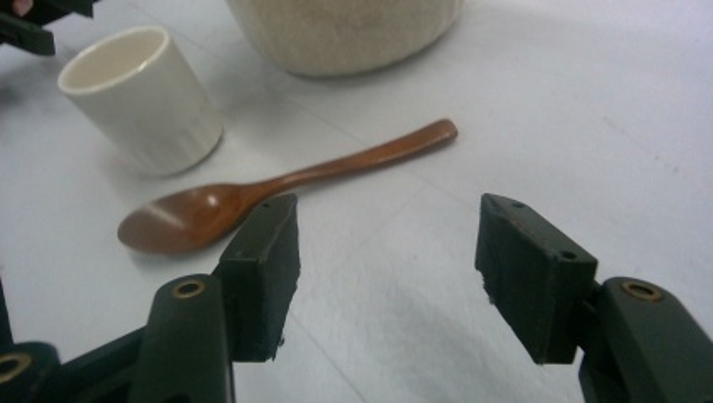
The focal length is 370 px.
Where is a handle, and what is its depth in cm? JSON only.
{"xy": [434, 135], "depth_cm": 20.0}
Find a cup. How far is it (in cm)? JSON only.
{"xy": [130, 83], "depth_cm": 18.1}
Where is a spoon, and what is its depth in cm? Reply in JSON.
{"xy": [184, 220], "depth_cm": 19.2}
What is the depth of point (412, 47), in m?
0.23
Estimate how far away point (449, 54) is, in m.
0.25
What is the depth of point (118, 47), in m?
0.22
